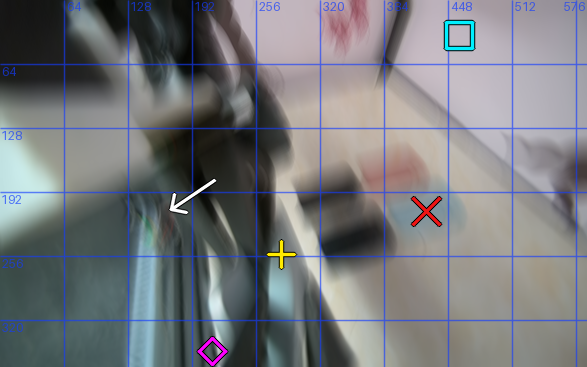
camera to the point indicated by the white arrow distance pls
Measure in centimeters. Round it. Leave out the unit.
12
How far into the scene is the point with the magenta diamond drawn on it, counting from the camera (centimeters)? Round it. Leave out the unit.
32
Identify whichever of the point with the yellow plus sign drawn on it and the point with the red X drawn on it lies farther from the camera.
point with the red X drawn on it
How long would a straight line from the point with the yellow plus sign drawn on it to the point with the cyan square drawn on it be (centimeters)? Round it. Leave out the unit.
76
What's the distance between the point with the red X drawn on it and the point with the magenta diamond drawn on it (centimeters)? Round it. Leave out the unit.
47
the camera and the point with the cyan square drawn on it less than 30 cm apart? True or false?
false
